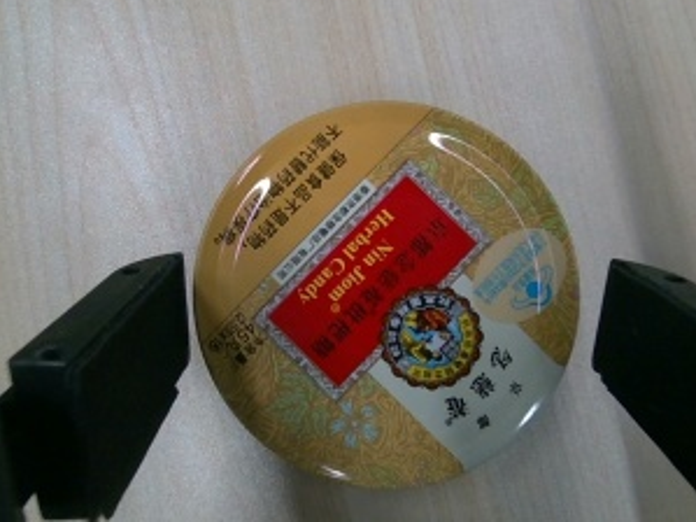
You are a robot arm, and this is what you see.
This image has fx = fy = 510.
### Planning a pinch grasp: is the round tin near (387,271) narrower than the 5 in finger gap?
Yes.

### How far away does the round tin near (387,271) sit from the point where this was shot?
0.092 m, roughly.

